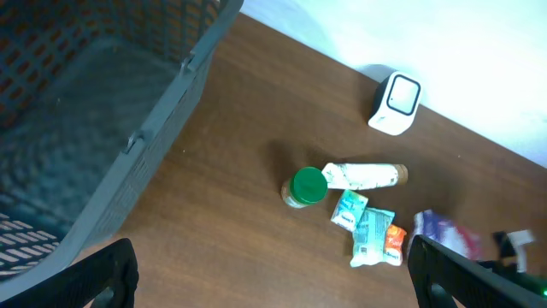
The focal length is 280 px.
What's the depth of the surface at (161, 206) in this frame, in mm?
approx. 503 mm

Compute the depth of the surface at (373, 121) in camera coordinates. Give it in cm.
approx. 66.4 cm

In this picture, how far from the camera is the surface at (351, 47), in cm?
approx. 67.8 cm

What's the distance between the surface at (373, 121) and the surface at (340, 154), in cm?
approx. 11.8 cm

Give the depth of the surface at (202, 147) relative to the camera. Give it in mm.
approx. 559 mm

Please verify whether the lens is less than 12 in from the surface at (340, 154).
nope

